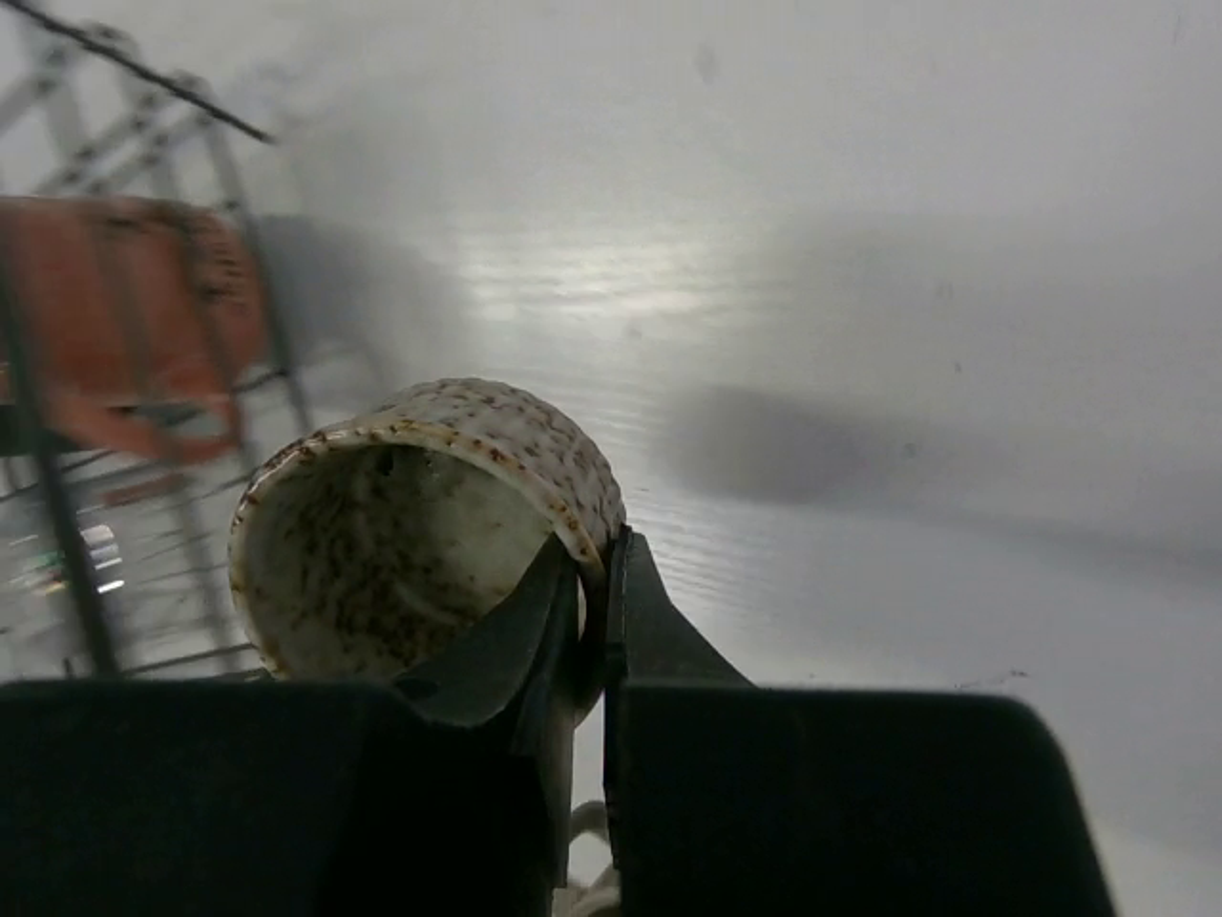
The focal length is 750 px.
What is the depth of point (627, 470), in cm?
23.7
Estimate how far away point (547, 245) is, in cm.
23.7
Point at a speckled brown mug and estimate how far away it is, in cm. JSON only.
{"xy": [384, 530], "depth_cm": 16.3}
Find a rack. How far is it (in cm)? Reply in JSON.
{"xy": [167, 115], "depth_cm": 29.7}
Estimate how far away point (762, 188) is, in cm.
20.7
